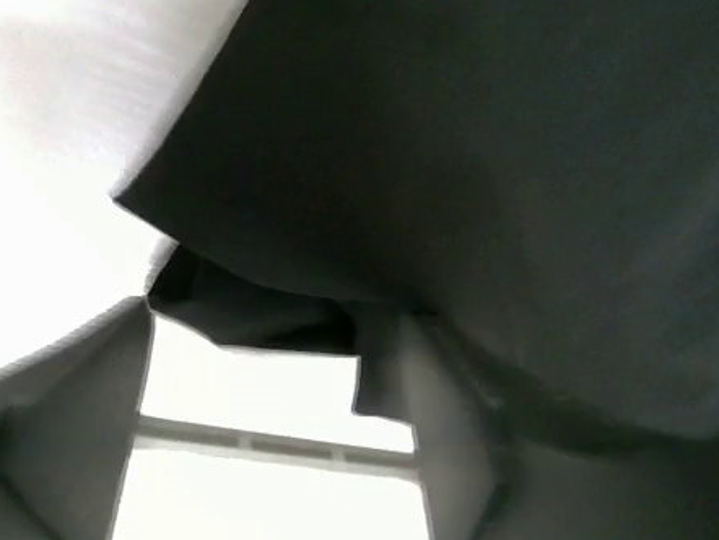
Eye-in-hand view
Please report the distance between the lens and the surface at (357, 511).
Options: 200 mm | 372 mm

372 mm

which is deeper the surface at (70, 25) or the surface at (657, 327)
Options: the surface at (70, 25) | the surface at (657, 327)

the surface at (657, 327)

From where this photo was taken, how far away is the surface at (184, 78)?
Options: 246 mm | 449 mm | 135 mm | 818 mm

135 mm

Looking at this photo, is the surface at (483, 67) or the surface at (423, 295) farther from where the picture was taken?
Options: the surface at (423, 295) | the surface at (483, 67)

the surface at (423, 295)

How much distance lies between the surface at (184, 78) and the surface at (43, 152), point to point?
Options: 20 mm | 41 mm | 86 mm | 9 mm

41 mm

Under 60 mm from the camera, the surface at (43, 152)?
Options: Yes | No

No

